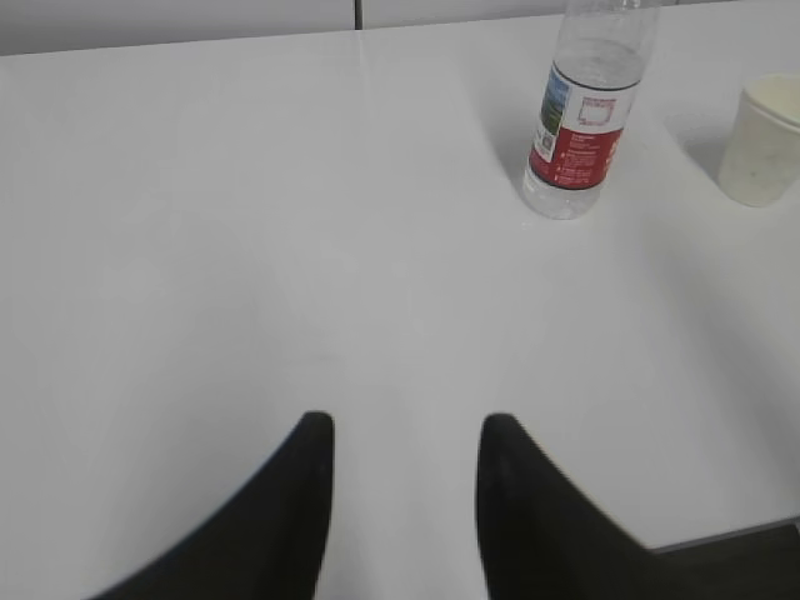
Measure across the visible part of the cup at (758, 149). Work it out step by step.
Actual size ≈ 9.7 cm
Endpoints: (758, 79), (758, 206)
Size in pixels = 206 − 79 = 127 px
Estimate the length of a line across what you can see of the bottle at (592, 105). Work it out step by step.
Actual size ≈ 5.8 cm
Endpoints: (544, 93), (628, 115)
Size in pixels = √((628 − 544)² + (115 − 93)²) = 87 px
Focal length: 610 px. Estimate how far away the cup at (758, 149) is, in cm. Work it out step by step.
Depth = focal length × actual size ÷ size in pixels = 610 × 9.7 ÷ 127 = 46.6 cm
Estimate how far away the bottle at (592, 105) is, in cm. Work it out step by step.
Depth = focal length × actual size ÷ size in pixels = 610 × 5.8 ÷ 87 = 40.7 cm
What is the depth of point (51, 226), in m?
0.478
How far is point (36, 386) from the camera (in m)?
0.386
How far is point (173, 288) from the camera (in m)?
0.438
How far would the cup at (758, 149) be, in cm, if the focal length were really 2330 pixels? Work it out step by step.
Depth = focal length × actual size ÷ size in pixels = 2330 × 9.7 ÷ 127 = 178.0 cm
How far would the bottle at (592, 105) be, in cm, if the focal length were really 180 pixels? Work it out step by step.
Depth = focal length × actual size ÷ size in pixels = 180 × 5.8 ÷ 87 = 12.0 cm
